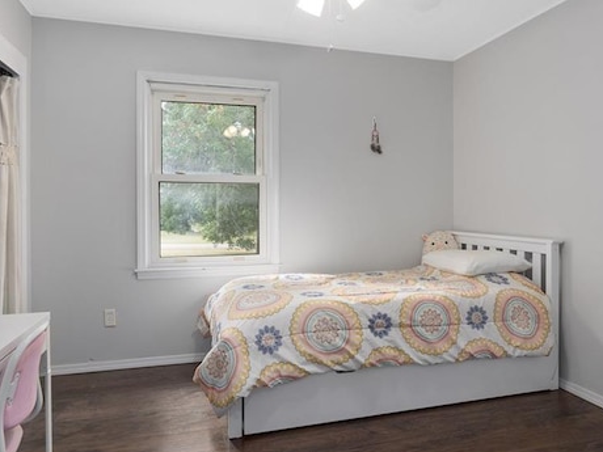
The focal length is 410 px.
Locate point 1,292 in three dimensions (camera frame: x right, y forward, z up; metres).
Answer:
(-1.71, 2.35, -0.38)

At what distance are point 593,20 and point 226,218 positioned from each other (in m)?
2.75

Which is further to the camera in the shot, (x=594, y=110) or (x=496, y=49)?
(x=496, y=49)

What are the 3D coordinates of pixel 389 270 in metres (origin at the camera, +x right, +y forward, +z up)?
(0.75, 3.54, -0.37)

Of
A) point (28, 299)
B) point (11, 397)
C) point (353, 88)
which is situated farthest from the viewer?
point (353, 88)

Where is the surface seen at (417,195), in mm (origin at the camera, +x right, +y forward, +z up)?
(1023, 3660, 272)

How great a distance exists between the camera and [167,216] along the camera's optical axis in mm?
3152

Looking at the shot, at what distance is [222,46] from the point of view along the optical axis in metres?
3.11

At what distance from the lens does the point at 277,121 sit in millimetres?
3241

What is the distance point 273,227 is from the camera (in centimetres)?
329

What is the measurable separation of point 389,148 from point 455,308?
63.6 inches

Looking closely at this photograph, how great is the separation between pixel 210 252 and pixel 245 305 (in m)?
1.11

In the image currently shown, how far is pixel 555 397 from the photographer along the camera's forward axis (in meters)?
2.58

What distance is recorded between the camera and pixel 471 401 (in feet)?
8.23

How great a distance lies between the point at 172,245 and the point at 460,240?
92.8 inches

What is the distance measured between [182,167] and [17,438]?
6.93 ft

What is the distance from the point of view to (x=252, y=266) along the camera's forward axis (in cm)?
326

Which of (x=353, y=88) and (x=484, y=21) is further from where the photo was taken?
(x=353, y=88)

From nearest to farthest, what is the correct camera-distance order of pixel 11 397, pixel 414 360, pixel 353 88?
pixel 11 397 < pixel 414 360 < pixel 353 88

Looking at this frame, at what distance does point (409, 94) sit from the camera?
359 cm

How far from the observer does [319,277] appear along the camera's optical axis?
9.90ft

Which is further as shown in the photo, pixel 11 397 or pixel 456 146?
pixel 456 146

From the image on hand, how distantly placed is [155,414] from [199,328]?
699 mm
